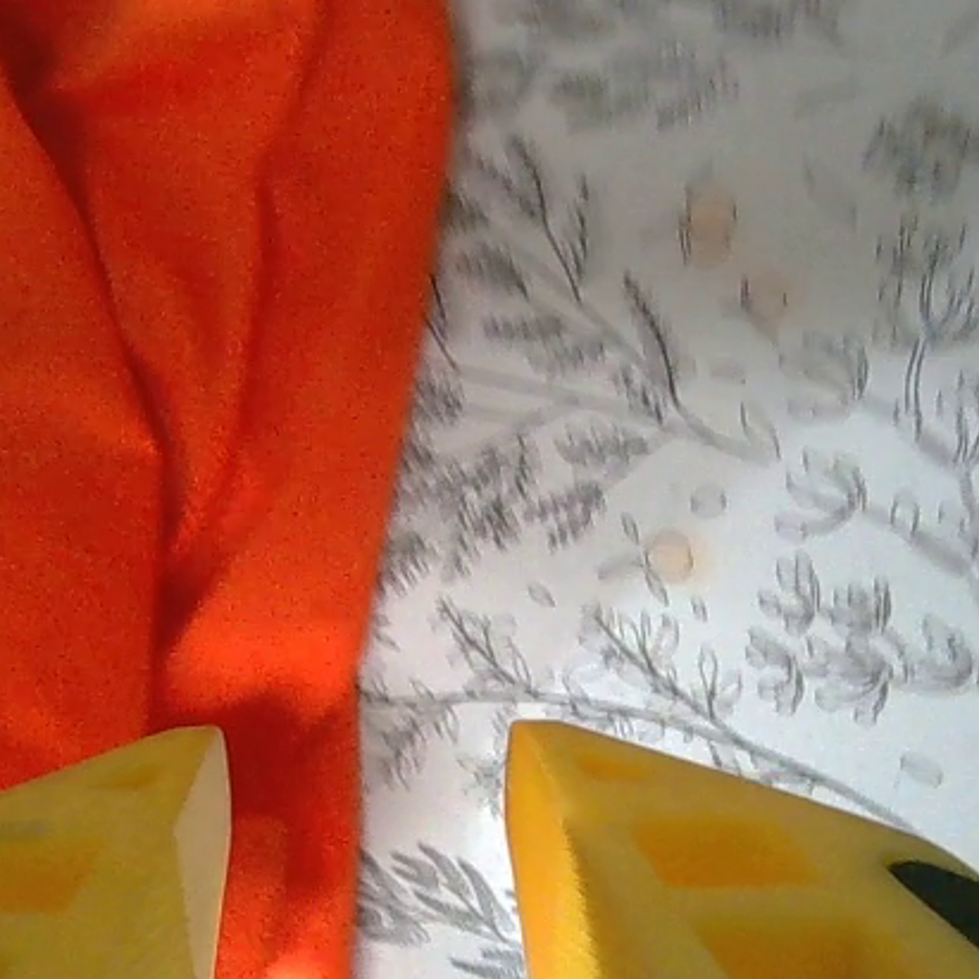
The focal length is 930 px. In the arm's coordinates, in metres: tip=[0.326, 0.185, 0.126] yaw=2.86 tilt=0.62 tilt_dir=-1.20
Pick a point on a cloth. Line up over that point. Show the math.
Cloth: pixel (20, 167)
Spot straight below the gripper: (573, 600)
Error right in the image ≈ -0.124 m
Error up in the image ≈ 0.102 m
Image right, in the arm's axes = (cos(yaw), sin(yaw)) = (cos(2.86), sin(2.86)) = (-0.961, 0.278)
Image up, in the arm's axes = (-sin(yaw), cos(yaw)) = (-0.278, -0.961)
Move = error right × image right + error up × image up = -0.124 × (-0.961, 0.278) + 0.102 × (-0.278, -0.961) = (0.091, -0.132) m
Goal = tip + move = (0.326, 0.185) + (0.091, -0.132) = (0.417, 0.053) m
Distance to move = √(0.091² + (-0.132)²) = 0.160 m
Lined up to begin with (within 0.02 m)? 0.160 ≥ 0.02, so no
